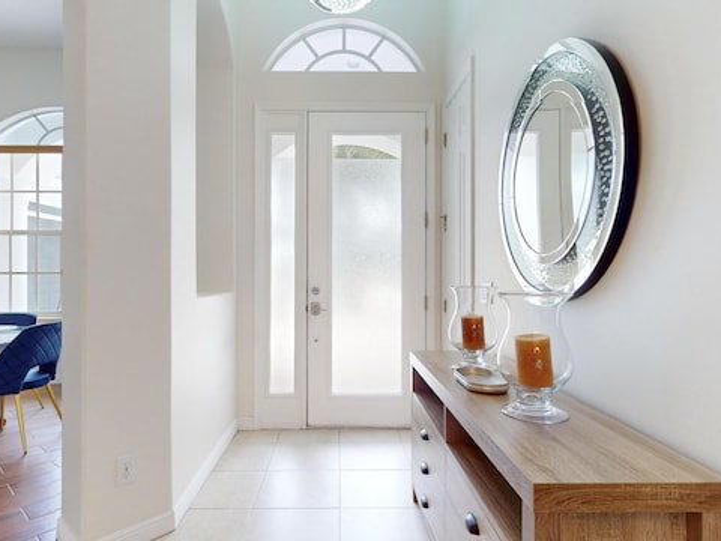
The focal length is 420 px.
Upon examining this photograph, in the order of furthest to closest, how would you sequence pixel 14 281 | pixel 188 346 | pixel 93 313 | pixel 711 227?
pixel 14 281, pixel 188 346, pixel 93 313, pixel 711 227

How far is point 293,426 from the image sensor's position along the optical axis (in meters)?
3.19

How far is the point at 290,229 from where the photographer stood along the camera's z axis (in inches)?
127

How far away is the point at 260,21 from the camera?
3180 mm

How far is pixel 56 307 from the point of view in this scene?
4428mm

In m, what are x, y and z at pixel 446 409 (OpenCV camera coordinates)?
(0.31, 0.51, 1.56)

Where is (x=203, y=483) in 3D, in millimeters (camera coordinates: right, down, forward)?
(-888, 1196, 2345)

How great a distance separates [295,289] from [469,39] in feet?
6.66

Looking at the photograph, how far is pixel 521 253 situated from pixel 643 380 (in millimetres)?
717

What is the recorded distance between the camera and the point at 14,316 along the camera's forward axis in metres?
3.76

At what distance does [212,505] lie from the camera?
215cm

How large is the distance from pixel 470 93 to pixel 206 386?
232cm

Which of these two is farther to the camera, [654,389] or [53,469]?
[53,469]

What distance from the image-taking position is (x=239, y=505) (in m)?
2.16

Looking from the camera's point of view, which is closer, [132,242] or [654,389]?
[654,389]

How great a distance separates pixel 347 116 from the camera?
3.23 meters

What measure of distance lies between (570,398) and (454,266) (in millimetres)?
1604

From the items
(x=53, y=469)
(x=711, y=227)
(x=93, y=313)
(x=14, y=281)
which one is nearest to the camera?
(x=711, y=227)

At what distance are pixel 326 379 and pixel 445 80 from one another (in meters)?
2.43

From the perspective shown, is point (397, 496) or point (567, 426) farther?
point (397, 496)

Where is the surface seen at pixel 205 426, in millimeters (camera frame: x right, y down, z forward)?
(-908, 904, 2423)

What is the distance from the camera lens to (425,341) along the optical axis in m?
3.25

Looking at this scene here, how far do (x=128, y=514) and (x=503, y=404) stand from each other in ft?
5.48
